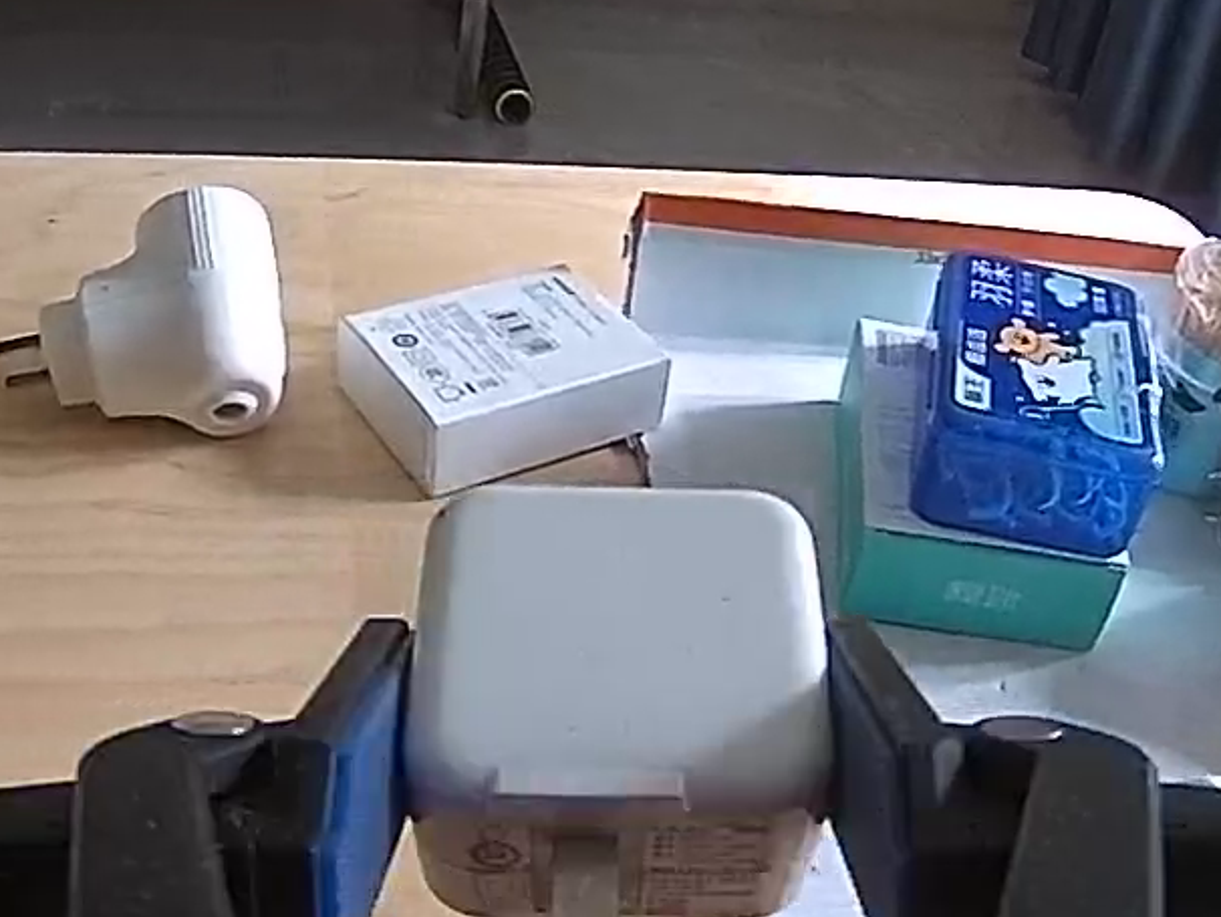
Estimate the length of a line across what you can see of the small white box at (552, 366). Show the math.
Actual span ≈ 8.3 cm
Edge pixels: (362, 413), (656, 342)
Span in pixels = √((656 − 362)² + (413 − 342)²) = 302 px
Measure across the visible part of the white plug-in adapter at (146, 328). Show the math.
Actual span ≈ 6.0 cm
Edge pixels: (130, 415), (173, 194)
Span in pixels = √((173 − 130)² + (415 − 194)²) = 225 px
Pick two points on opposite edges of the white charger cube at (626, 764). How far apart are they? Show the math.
Actual span ≈ 3.5 cm
Edge pixels: (405, 764), (829, 764)
Span in pixels = 829 − 405 = 424 px
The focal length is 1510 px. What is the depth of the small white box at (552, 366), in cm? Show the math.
Distance = focal length × actual span / span in pixels = 1510 × 8.3 / 302 = 41.5 cm
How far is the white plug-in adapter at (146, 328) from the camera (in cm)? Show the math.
Distance = focal length × actual span / span in pixels = 1510 × 6.0 / 225 = 40.3 cm
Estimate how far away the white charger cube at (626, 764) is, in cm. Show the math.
Distance = focal length × actual span / span in pixels = 1510 × 3.5 / 424 = 12.5 cm
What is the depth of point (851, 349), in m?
0.434
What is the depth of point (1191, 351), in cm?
41.1
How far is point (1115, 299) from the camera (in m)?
0.396
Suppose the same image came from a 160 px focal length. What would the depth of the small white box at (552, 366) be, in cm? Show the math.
Distance = focal length × actual span / span in pixels = 160 × 8.3 / 302 = 4.4 cm
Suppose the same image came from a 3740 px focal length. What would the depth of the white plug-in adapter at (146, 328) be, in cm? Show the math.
Distance = focal length × actual span / span in pixels = 3740 × 6.0 / 225 = 99.7 cm
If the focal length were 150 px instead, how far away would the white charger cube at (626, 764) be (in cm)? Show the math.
Distance = focal length × actual span / span in pixels = 150 × 3.5 / 424 = 1.2 cm
